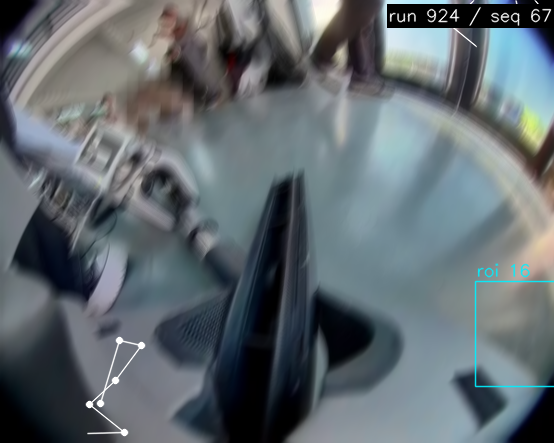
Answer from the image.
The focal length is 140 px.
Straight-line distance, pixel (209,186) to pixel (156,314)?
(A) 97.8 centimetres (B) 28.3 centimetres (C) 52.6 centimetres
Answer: B
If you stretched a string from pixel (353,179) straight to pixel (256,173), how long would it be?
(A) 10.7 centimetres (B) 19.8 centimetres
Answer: B
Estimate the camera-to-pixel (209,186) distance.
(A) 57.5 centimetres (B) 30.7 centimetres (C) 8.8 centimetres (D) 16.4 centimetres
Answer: B
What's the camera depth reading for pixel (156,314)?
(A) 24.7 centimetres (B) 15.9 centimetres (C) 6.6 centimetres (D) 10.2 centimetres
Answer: B
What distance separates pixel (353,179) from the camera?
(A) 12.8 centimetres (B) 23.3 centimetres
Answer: B
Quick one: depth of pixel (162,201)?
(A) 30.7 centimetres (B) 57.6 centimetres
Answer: A
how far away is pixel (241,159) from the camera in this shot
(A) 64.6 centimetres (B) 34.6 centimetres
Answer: B
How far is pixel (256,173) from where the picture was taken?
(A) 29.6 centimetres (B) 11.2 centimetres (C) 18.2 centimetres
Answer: A
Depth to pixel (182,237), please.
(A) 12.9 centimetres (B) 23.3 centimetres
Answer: B
